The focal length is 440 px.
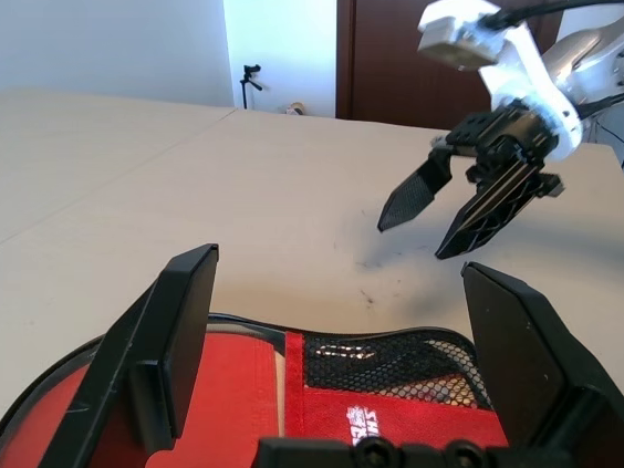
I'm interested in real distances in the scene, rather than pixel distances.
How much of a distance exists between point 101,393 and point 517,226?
0.447 metres

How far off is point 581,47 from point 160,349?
33.7 centimetres

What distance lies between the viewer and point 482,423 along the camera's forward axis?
0.236m

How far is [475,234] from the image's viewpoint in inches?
11.11

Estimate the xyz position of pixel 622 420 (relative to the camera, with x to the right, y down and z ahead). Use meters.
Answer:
(0.051, 0.031, 0.071)

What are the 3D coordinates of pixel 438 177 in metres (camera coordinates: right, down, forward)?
(0.095, -0.042, 0.331)

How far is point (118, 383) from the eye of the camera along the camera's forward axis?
71 mm

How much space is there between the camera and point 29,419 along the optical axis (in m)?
0.235

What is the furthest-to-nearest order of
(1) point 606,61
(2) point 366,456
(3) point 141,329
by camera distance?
(1) point 606,61
(3) point 141,329
(2) point 366,456

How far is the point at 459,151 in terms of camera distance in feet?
1.053

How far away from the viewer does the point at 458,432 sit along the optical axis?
232 millimetres

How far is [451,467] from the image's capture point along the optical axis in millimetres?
57

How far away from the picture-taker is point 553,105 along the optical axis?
28.3 cm

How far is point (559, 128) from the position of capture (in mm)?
285

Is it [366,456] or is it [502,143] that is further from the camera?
[502,143]

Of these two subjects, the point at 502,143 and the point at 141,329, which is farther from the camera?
the point at 502,143

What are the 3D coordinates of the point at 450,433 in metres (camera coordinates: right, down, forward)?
(0.074, 0.107, 0.232)

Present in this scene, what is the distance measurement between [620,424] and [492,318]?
0.040 meters

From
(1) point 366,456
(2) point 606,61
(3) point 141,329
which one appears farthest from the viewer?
(2) point 606,61

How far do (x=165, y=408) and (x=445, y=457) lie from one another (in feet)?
0.170

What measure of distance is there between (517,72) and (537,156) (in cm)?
5.7

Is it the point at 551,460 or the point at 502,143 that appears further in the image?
the point at 502,143

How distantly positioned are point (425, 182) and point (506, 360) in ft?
0.803
